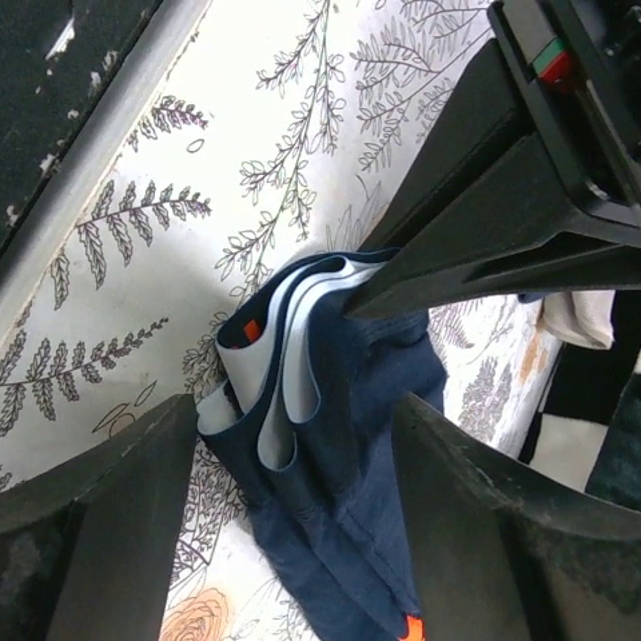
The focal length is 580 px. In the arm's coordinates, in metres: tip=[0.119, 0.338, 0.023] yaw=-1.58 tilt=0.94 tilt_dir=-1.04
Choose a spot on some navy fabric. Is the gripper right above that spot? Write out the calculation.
Navy fabric: at (322, 504)
Going straight down, the gripper lands at: (269, 389)
Offset right in the picture: about 0.010 m
Offset up in the picture: about -0.041 m
Picture right, in the arm's axes = (cos(yaw), sin(yaw)) = (cos(-1.58), sin(-1.58)) = (-0.009, -1.000)
Picture up, in the arm's axes = (-sin(yaw), cos(yaw)) = (1.000, -0.009)
Move = offset right * picture right + offset up * picture up = 0.010 * (-0.009, -1.000) + (-0.041) * (1.000, -0.009) = (-0.041, -0.010) m
Target = tip + move = (0.119, 0.338) + (-0.041, -0.010) = (0.078, 0.328) m
Length of the move = sqrt((-0.041)^2 + (-0.010)^2) = 0.042 m
Lined up (within 0.02 m)? 0.042 >= 0.02, so no
